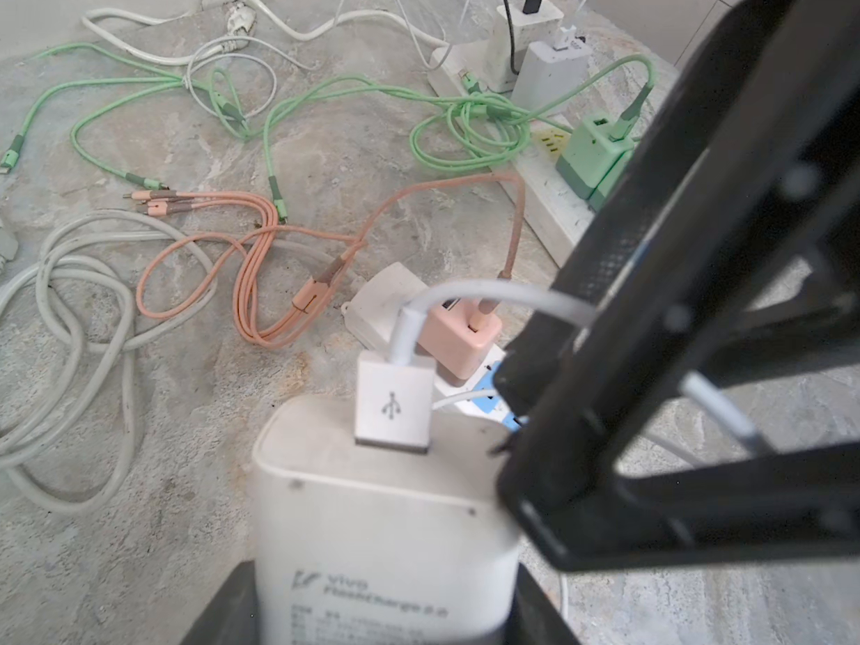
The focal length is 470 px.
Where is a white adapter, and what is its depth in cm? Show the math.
Position in the image: (388, 537)
Edge pixels: (256, 551), (518, 551)
Size in the image = 518 − 256 = 262 px
True size ≈ 4.4 cm
Distance = focal length × true size ÷ size in the image = 470 × 4.4 ÷ 262 = 7.9 cm
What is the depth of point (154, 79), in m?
0.422
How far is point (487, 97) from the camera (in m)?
0.394
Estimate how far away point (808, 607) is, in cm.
26.5
